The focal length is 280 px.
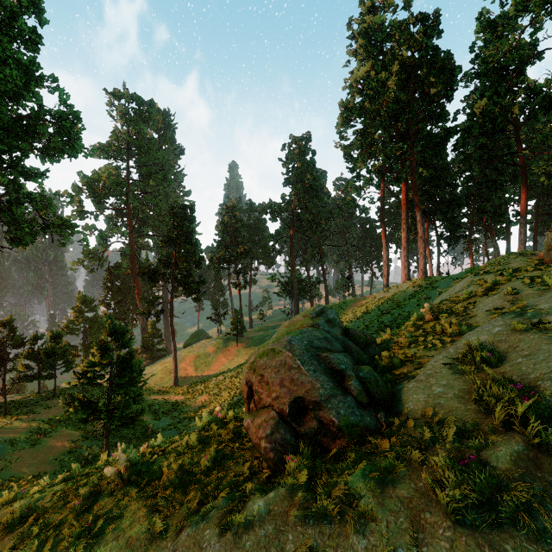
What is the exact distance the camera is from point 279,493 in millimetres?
4074

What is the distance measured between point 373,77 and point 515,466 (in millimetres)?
38783

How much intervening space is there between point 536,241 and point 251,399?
256 ft

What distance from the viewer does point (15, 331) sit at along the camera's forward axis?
3219cm

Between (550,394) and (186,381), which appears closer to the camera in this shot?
(550,394)

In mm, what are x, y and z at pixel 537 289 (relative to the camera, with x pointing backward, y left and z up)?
(-8219, -7795, -398)

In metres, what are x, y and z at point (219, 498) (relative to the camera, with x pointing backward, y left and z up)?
(-4.44, 0.91, -3.57)

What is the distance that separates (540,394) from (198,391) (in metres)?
32.0

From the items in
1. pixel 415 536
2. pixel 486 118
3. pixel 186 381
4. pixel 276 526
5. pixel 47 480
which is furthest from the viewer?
pixel 186 381

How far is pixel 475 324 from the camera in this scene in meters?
8.01

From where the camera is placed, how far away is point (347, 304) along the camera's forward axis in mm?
37312

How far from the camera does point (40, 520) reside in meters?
5.25

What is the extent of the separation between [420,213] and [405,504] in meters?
31.9

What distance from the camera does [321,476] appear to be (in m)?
4.18

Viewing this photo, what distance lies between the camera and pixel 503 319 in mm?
6215

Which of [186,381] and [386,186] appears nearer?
[186,381]

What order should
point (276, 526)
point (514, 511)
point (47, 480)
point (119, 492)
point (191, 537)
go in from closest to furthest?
point (514, 511)
point (276, 526)
point (191, 537)
point (119, 492)
point (47, 480)

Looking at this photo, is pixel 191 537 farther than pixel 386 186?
No

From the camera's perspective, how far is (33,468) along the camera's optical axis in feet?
52.3

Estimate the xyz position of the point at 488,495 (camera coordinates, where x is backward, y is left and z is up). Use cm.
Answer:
(-300, -231, -239)

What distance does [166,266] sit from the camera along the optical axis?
37406 mm

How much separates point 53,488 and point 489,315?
12475 millimetres

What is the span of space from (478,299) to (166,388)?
114ft
